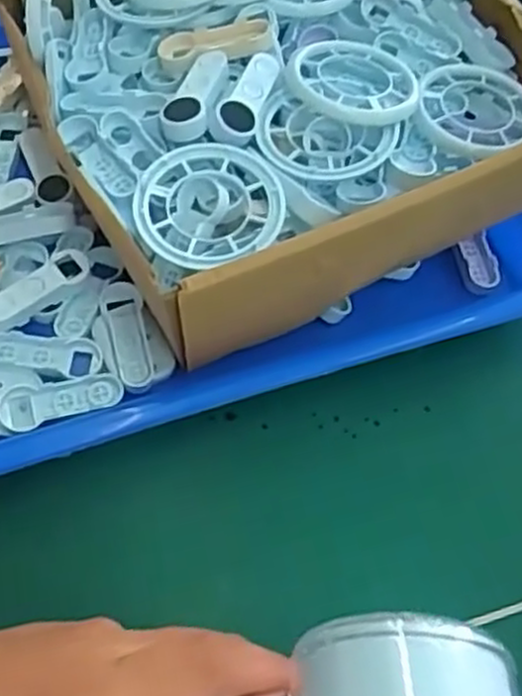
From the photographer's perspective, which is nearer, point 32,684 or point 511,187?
point 32,684

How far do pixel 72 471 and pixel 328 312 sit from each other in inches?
5.13

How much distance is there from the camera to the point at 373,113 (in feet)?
0.986

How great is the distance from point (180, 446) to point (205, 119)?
136 millimetres

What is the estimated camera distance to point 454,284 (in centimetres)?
36.6

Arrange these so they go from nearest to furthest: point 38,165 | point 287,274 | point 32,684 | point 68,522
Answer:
point 32,684 → point 287,274 → point 68,522 → point 38,165

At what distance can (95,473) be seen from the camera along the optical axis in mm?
316

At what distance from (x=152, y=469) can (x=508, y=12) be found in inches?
10.11

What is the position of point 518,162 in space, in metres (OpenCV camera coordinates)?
(0.096, -0.070, 0.288)

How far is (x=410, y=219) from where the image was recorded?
0.285 m

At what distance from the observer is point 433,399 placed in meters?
0.345

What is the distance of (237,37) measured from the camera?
12.64 inches

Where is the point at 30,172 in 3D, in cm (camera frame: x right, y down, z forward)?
(-11.3, -8.6, 35.5)

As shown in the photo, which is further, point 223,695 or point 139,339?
point 139,339

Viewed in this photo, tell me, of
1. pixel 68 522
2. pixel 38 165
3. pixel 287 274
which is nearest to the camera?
pixel 287 274

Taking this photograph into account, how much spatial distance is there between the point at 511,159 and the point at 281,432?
0.142 metres

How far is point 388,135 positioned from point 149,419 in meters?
0.149

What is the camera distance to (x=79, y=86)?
1.049ft

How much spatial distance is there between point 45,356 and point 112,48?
0.143m

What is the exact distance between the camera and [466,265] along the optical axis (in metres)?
0.362

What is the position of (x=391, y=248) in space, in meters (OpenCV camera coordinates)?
(0.052, -0.040, 0.306)

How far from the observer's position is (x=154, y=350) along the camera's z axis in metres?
0.331

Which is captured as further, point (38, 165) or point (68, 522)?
point (38, 165)
